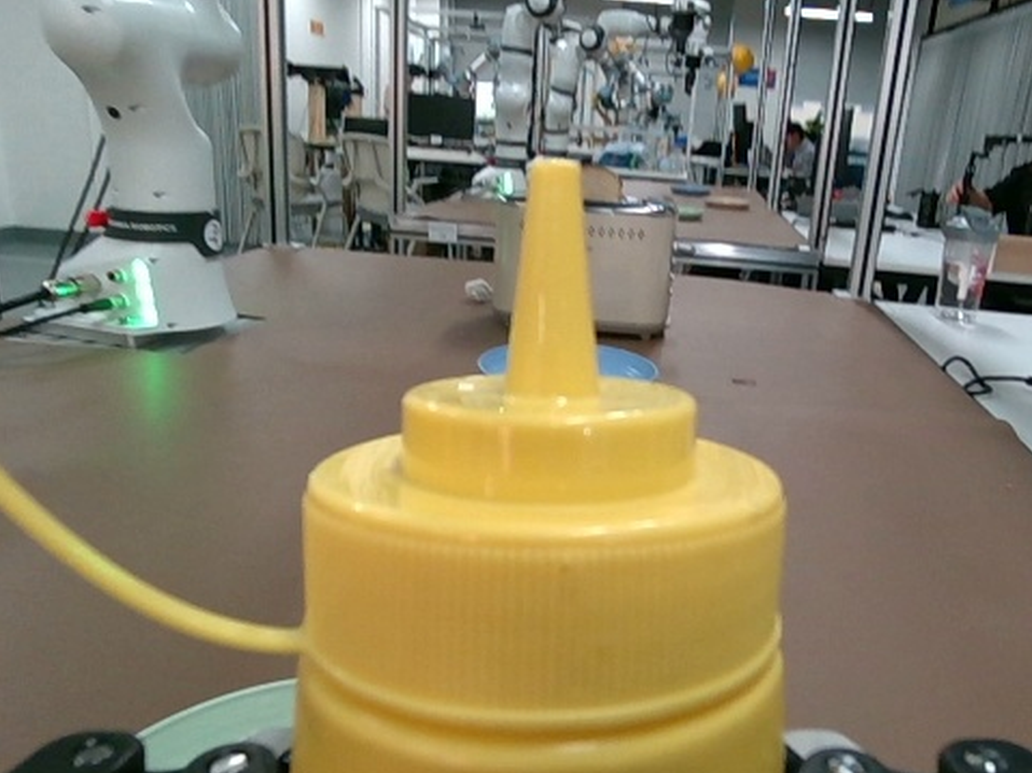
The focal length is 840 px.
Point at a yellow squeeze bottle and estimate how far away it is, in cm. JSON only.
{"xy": [539, 670], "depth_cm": 7.8}
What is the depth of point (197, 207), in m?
0.978
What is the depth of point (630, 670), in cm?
8.1
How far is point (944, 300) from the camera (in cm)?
154.4
